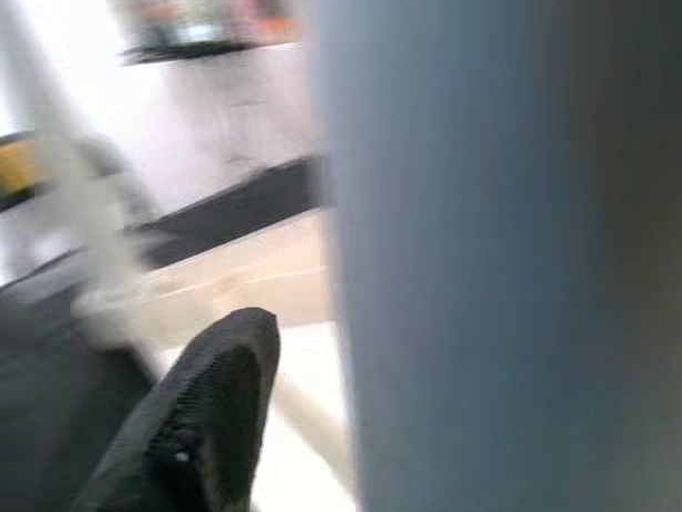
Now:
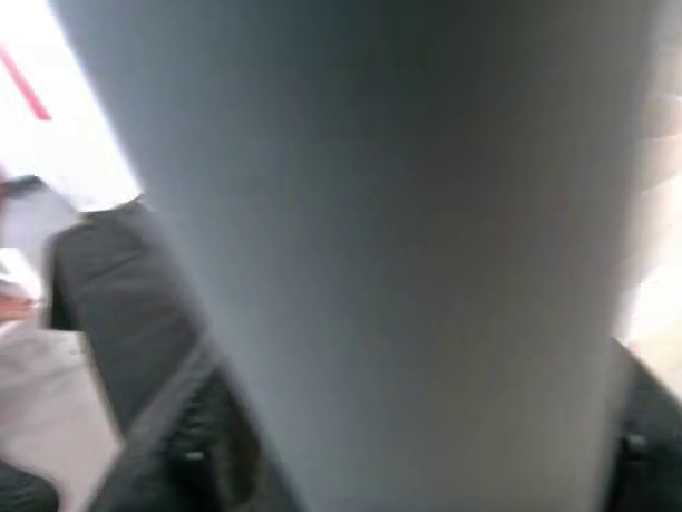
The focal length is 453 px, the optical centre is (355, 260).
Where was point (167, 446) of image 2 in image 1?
on the gripper
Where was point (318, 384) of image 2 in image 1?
out of view
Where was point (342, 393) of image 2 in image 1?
out of view
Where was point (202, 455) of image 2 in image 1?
on the gripper
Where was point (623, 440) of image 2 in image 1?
out of view
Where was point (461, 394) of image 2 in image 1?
out of view
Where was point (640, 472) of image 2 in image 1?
out of view
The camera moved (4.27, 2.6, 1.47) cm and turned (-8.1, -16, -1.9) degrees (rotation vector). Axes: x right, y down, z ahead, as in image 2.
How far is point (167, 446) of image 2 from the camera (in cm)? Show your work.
In image 1: it moves with the camera, so can't triangulate
Depth ~ 6.2 cm
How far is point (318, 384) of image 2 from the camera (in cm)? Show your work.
In image 1: out of view, so can't triangulate
Depth ~ 6.3 cm
